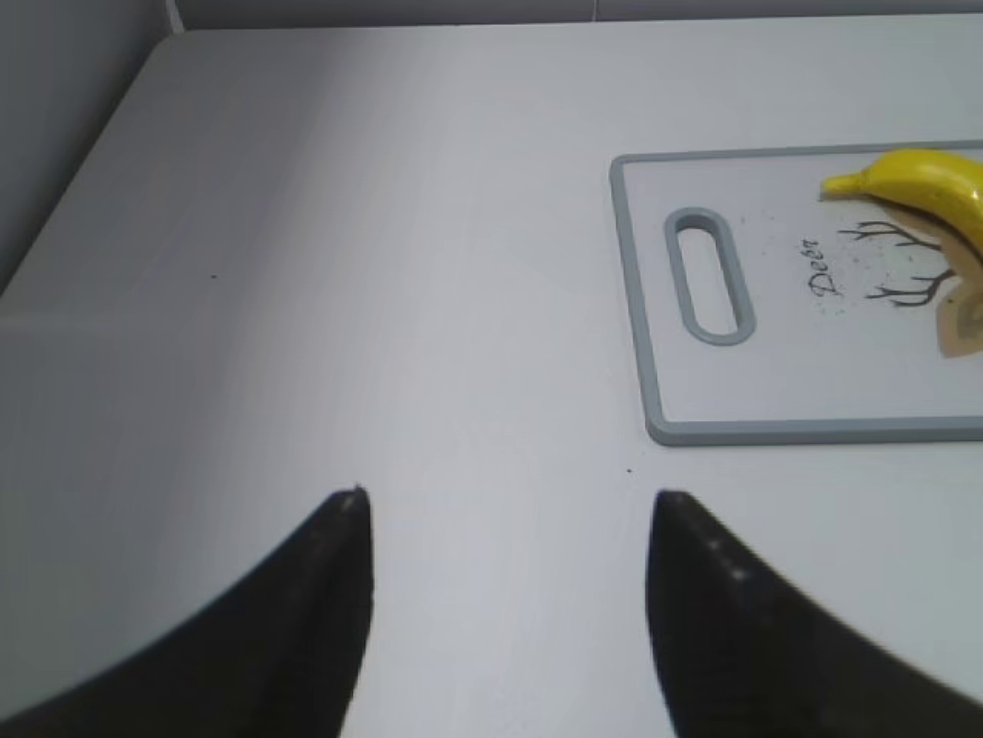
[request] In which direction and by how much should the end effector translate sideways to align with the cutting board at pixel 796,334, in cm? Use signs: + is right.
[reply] 16.2
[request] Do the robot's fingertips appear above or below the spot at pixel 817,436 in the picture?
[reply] below
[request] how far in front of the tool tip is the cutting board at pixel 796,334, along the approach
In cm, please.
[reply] 29.5
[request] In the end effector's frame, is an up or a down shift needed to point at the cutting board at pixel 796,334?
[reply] down
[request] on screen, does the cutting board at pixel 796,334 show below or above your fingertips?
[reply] above
